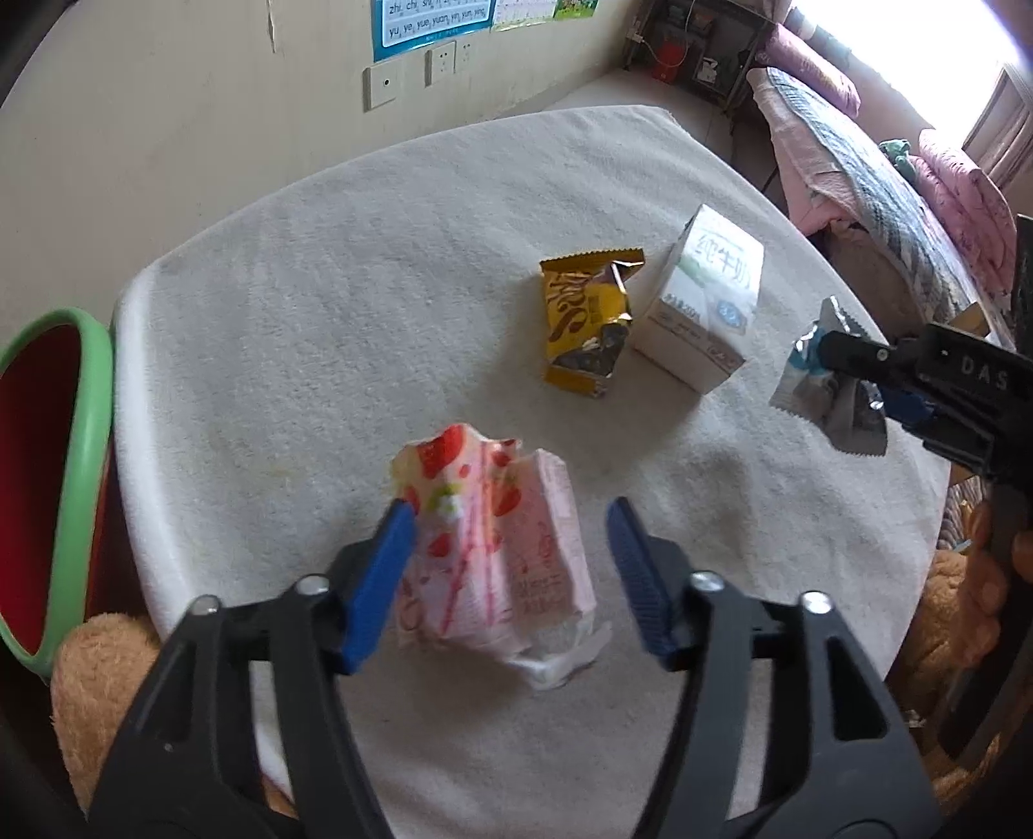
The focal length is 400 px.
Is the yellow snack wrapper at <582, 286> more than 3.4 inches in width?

no

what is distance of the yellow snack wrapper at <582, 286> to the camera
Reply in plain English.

The distance from the camera to the yellow snack wrapper at <582, 286> is 17.1 centimetres.

